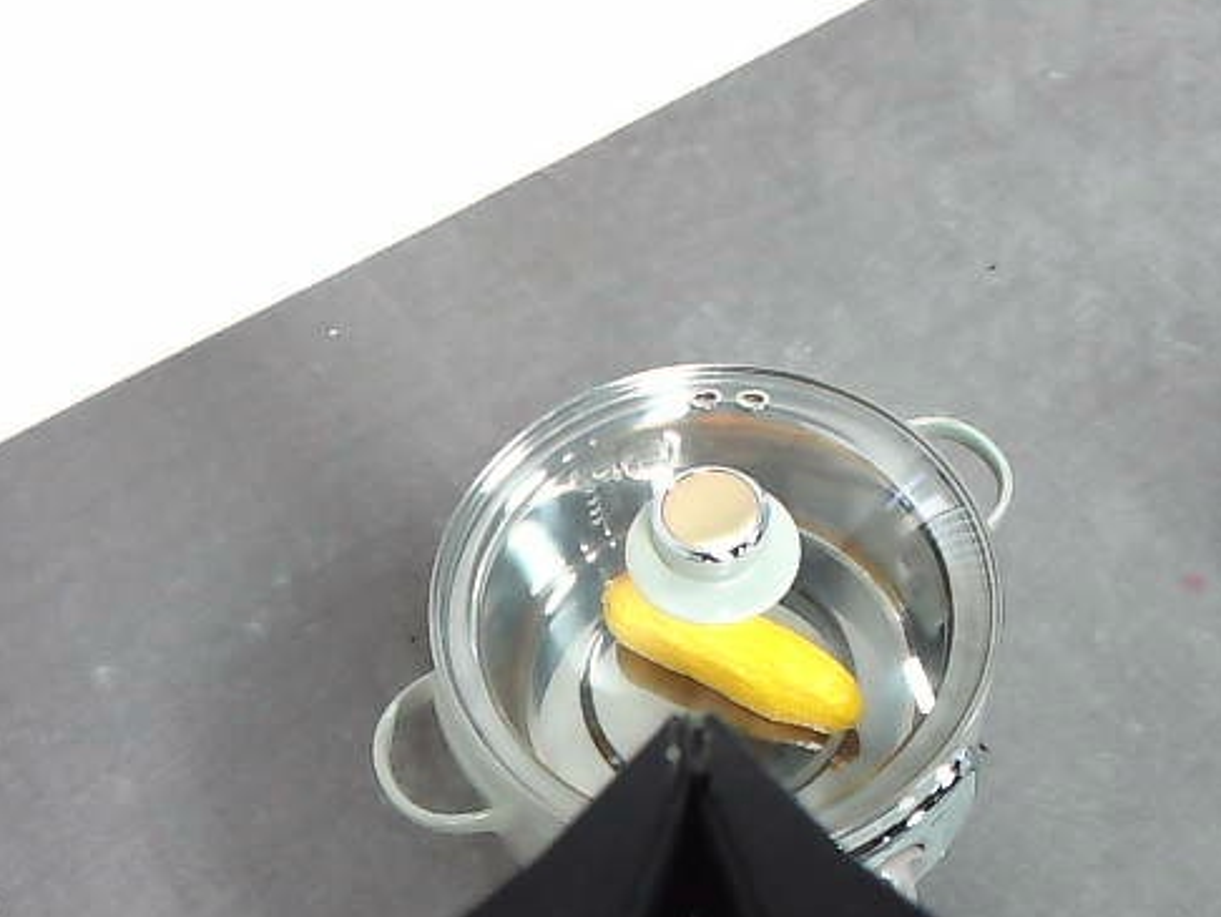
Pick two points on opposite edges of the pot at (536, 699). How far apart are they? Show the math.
True span ≈ 24.0 cm
Edges: (429, 595), (995, 645)
Span in pixels = sqrt((995 - 429)^2 + (645 - 595)^2) = 568 px
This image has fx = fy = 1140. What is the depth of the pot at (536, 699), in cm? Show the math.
Depth = focal length * true span / span in pixels = 1140 * 24.0 / 568 = 48.2 cm
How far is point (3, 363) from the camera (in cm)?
69.4
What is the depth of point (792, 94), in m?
0.894
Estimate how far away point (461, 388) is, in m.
0.740
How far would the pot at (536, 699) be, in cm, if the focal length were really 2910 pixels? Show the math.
Depth = focal length * true span / span in pixels = 2910 * 24.0 / 568 = 123.0 cm
